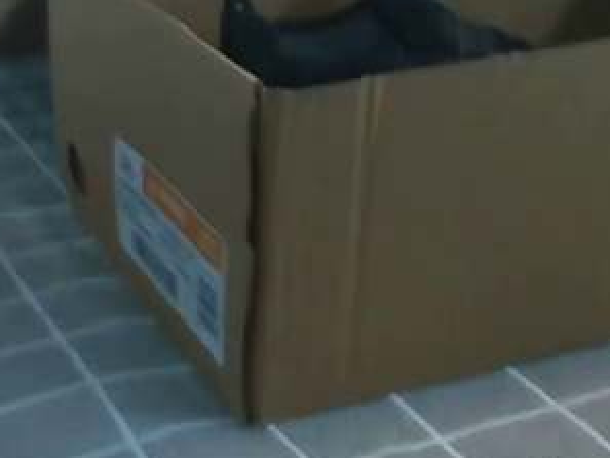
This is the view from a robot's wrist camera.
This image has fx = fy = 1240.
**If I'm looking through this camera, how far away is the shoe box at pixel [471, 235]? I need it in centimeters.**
43.2 centimeters.

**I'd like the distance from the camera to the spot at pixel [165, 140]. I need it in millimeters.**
445 millimeters.

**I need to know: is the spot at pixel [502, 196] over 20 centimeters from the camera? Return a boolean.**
True

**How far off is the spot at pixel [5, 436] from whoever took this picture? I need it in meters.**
0.417 meters.

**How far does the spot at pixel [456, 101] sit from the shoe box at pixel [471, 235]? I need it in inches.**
2.0 inches.

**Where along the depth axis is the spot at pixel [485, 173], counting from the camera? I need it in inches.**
16.6 inches.

